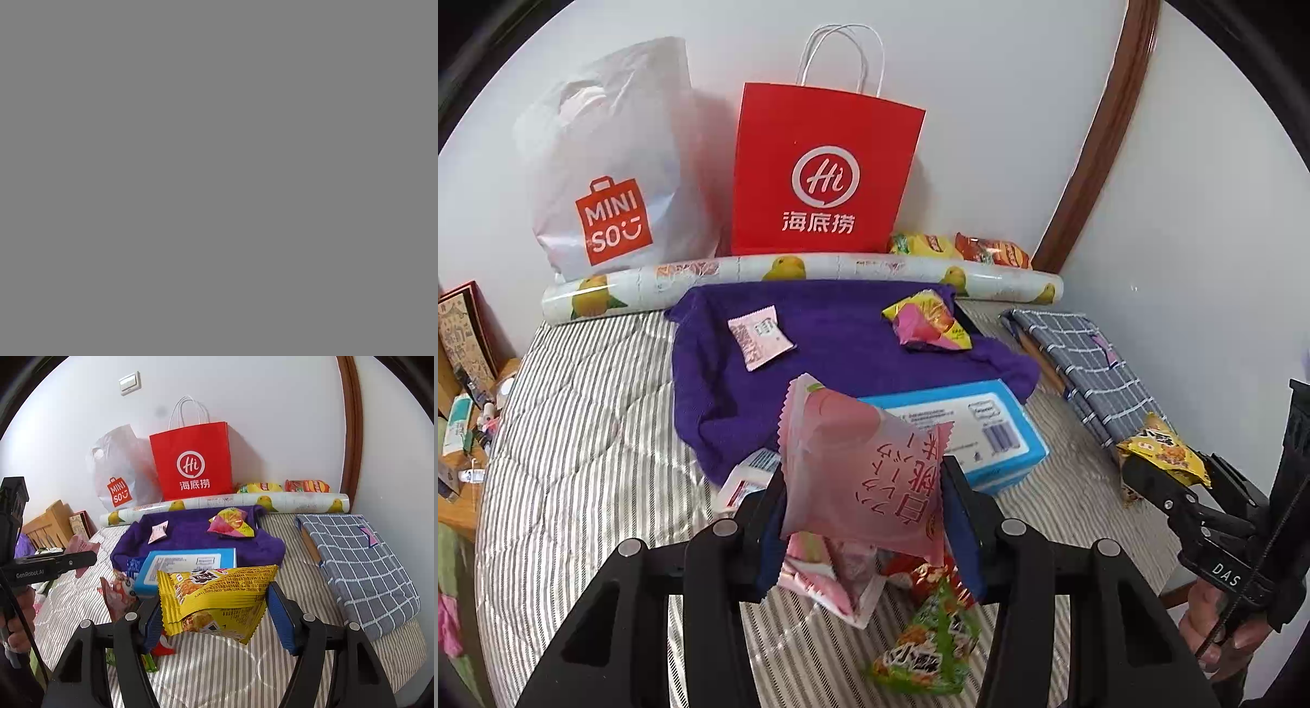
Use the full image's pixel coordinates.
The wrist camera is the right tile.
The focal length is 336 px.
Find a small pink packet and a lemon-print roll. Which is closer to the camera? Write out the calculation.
Small pink packet: at (760, 335), depth ≈ 32.4 cm
Lemon-print roll: at (792, 276), depth ≈ 38.0 cm
Depths: 32.4 < 38.0
Closer to the camera: small pink packet
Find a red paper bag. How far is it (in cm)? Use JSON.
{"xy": [825, 174], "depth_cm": 35.1}
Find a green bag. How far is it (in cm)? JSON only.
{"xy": [928, 647], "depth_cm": 14.2}
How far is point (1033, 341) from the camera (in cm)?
44.3
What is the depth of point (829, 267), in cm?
39.6
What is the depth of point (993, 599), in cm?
6.0
